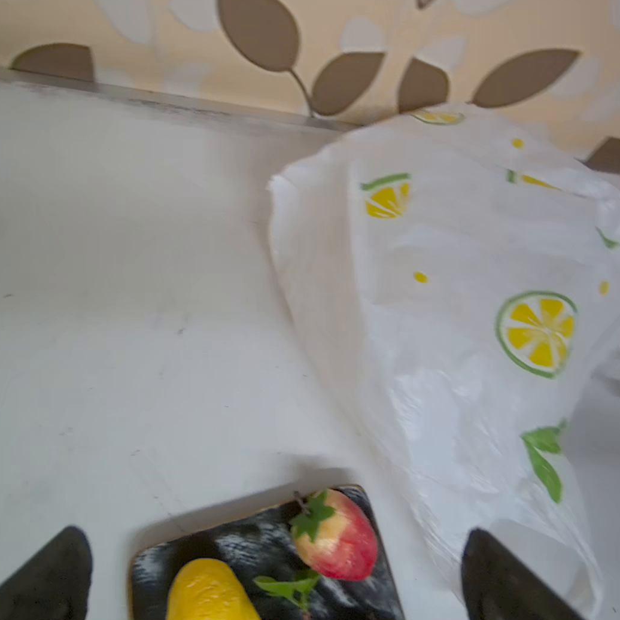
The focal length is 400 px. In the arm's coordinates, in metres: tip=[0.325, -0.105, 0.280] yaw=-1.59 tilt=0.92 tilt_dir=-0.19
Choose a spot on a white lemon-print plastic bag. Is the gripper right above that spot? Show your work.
White lemon-print plastic bag: at (476, 272)
Going straight down, the gripper lands at: (205, 534)
Offset right in the picture ≈ 0.194 m
Offset up in the picture ≈ 0.177 m
Picture right, in the arm's axes = (cos(yaw), sin(yaw)) = (cos(-1.59), sin(-1.59)) = (-0.019, -1.000)
Picture up, in the arm's axes = (-sin(yaw), cos(yaw)) = (1.000, -0.019)
Move = offset right · picture right + offset up · picture up = 0.194 · (-0.019, -1.000) + 0.177 · (1.000, -0.019) = (0.173, -0.197) m
New position = tip + move = (0.325, -0.105) + (0.173, -0.197) = (0.498, -0.302) m
Distance to move = √(0.173² + (-0.197)²) = 0.262 m
Lined up (within 0.02 m)? 0.262 ≥ 0.02, so no
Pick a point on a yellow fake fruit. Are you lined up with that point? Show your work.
Yellow fake fruit: at (213, 619)
Going straight down, the gripper lands at: (205, 534)
Offset right in the picture ≈ 0.006 m
Offset up in the picture ≈ -0.046 m
Picture right, in the arm's axes = (cos(yaw), sin(yaw)) = (cos(-1.59), sin(-1.59)) = (-0.019, -1.000)
Picture up, in the arm's axes = (-sin(yaw), cos(yaw)) = (1.000, -0.019)
Move = offset right · picture right + offset up · picture up = 0.006 · (-0.019, -1.000) + (-0.046) · (1.000, -0.019) = (-0.046, -0.005) m
New position = tip + move = (0.325, -0.105) + (-0.046, -0.005) = (0.279, -0.110) m
Distance to move = √((-0.046)² + (-0.005)²) = 0.046 m
Lined up (within 0.02 m)? 0.046 ≥ 0.02, so no
